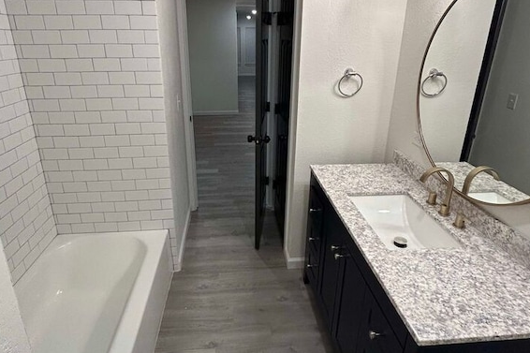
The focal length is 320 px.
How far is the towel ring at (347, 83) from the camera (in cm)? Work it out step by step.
Edge pixels: (358, 72), (341, 97)
True size ≈ 19.1 cm
Size in pixels = sqrt((358 - 341)^2 + (97 - 72)^2) = 30 px
Depth = focal length * true size / size in pixels = 320 * 19.1 / 30 = 203.7 cm
